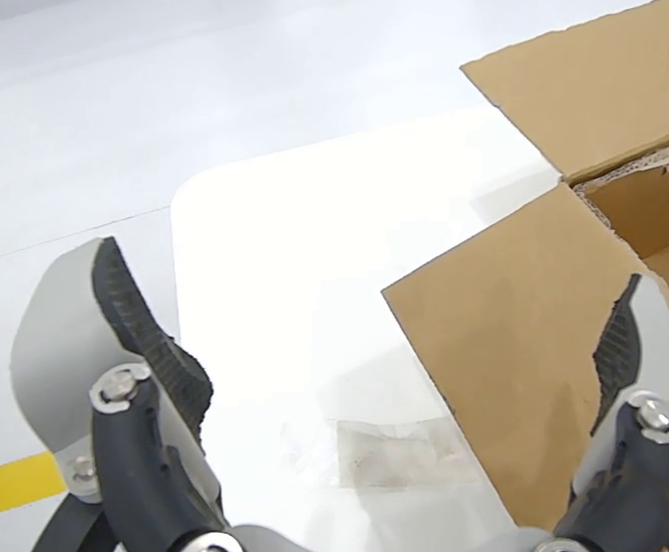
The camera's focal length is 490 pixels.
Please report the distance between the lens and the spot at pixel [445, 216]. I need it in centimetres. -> Approx. 45.4 cm
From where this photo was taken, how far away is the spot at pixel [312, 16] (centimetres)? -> Approx. 185.3 cm
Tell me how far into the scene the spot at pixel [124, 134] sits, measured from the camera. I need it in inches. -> Approx. 62.5 in
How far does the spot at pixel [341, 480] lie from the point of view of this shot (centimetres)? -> Approx. 33.9 cm
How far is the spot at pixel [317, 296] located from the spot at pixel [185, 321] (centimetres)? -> Approx. 11.3 cm
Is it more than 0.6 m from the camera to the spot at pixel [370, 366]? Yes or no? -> No
